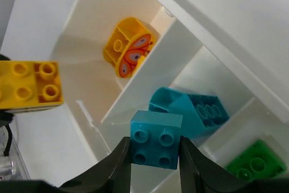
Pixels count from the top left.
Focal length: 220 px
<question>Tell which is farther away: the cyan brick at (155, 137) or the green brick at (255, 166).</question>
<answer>green brick</answer>
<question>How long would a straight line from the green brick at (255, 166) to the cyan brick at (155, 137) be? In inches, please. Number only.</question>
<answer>4</answer>
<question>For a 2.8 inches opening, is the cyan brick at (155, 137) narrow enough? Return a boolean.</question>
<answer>True</answer>
